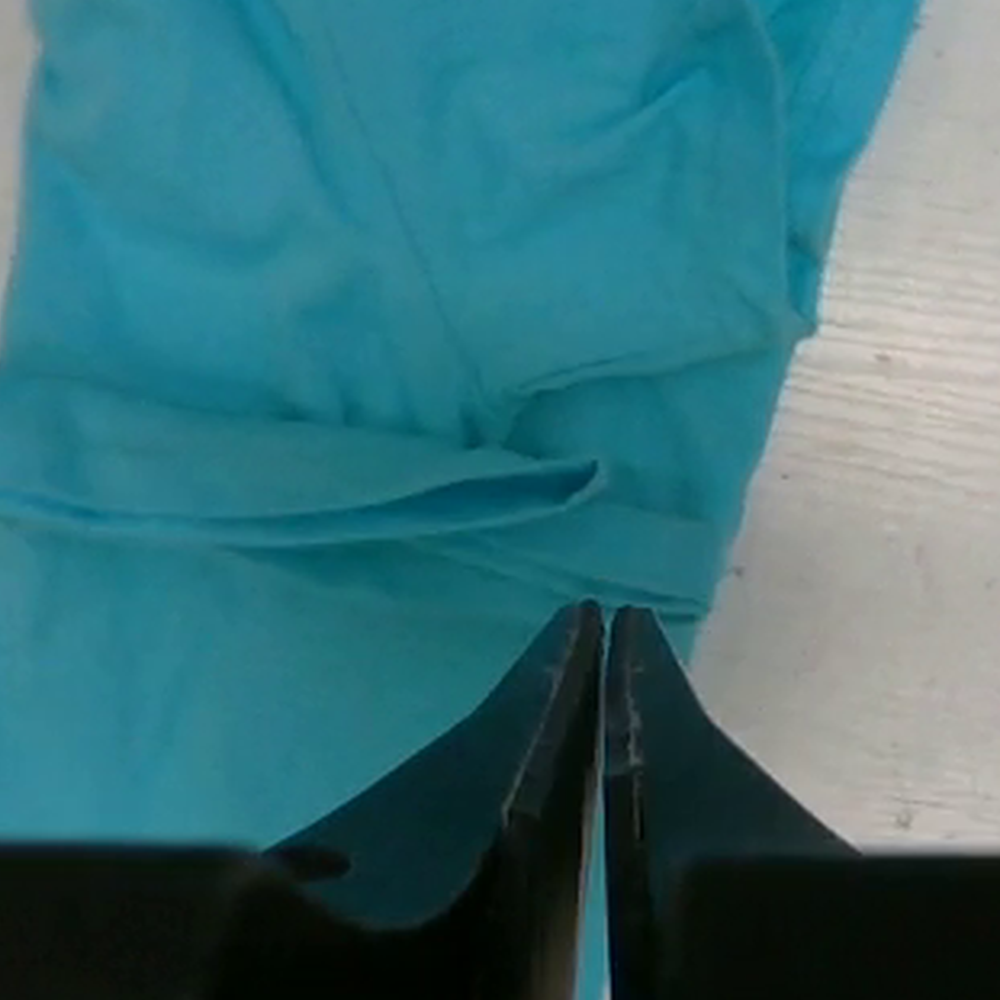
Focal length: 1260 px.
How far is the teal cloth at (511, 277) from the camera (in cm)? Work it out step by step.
Actual size ≈ 19.3 cm
Endpoints: (24, 204), (813, 323)
Size in pixels = √((813 - 24)² + (323 - 204)²) = 798 px
Distance from the camera = focal length × actual size / size in pixels = 1260 × 19.3 / 798 = 30.5 cm
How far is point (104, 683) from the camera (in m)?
0.310
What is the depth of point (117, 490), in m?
0.277
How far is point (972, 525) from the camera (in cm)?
31.4
